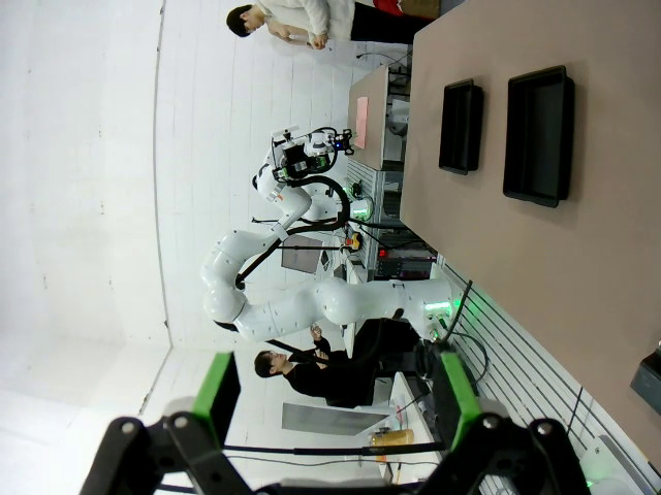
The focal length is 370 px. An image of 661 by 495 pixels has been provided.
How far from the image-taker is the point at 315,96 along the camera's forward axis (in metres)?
3.286

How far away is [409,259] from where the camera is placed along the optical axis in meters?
2.389

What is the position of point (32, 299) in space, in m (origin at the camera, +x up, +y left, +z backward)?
(-0.484, 3.369, -3.183)

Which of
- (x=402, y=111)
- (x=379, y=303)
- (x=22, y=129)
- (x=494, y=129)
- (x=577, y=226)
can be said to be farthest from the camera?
(x=22, y=129)

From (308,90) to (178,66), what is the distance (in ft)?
4.190

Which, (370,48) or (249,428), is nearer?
(249,428)

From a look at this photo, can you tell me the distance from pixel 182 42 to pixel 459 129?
3260 millimetres

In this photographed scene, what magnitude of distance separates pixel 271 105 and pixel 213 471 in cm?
351.7

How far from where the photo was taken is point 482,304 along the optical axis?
0.888 m

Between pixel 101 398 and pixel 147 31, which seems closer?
pixel 101 398

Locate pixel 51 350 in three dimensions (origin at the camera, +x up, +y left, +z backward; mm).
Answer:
(-983, 2944, -3009)

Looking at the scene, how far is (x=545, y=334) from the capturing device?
461 mm

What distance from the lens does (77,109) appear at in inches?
111.92

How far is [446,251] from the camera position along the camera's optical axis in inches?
32.08

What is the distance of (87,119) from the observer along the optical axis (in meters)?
2.891

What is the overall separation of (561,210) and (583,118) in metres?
0.132

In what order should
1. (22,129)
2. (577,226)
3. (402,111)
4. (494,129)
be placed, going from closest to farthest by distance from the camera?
1. (577,226)
2. (494,129)
3. (402,111)
4. (22,129)

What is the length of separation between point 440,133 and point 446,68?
0.584ft

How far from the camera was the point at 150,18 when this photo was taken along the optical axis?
275.6 centimetres

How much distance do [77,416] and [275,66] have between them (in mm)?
3540

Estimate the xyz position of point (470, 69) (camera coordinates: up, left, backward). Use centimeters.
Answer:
(38.9, -28.9, -66.3)

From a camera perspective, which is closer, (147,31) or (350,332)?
(350,332)

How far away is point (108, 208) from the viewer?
315.4 cm
